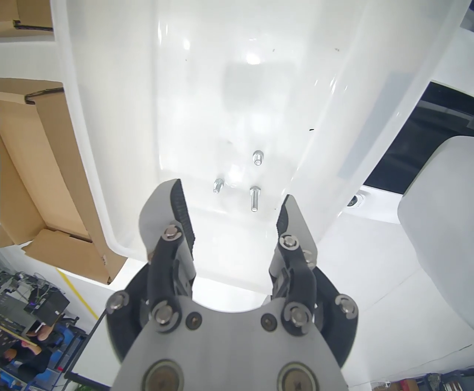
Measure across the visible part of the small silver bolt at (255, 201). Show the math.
Real span ≈ 3.3 cm
Endpoints: (255, 186), (255, 211)
Span in the image = 211 − 186 = 25 px
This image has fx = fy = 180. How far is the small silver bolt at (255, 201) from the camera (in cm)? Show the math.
Depth = focal length × real span / span in the image = 180 × 3.3 / 25 = 23.8 cm
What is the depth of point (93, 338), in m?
0.644
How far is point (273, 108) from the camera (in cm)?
17.6
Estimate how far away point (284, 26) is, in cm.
13.9
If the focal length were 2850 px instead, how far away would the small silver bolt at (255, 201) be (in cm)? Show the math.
Depth = focal length × real span / span in the image = 2850 × 3.3 / 25 = 376.2 cm
